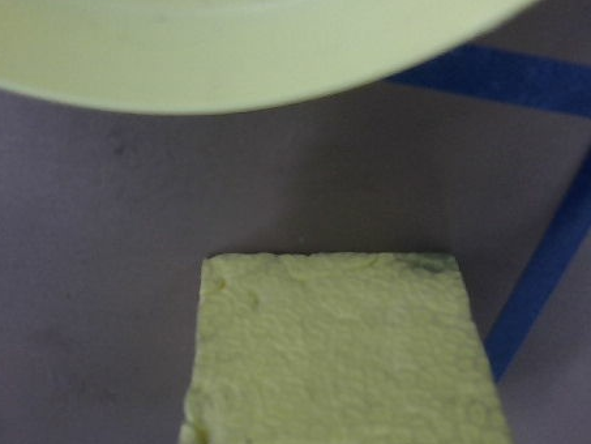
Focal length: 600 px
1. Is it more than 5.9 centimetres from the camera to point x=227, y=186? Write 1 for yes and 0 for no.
1
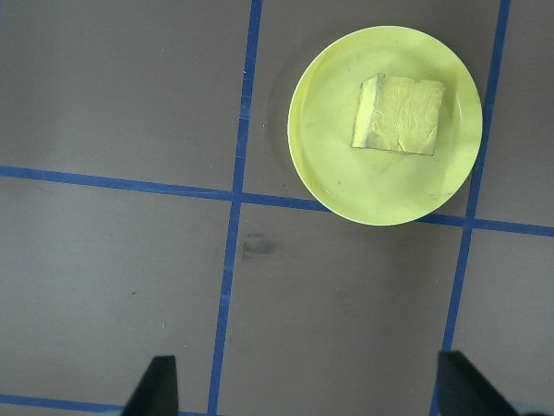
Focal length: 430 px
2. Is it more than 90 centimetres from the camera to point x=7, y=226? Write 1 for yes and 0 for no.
0
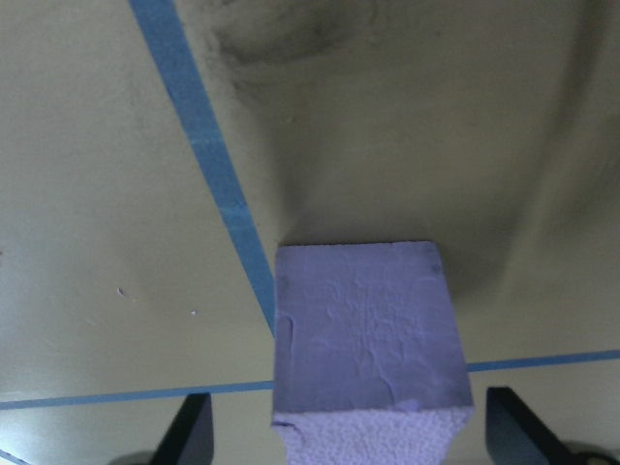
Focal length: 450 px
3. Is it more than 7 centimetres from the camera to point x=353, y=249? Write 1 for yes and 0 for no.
1
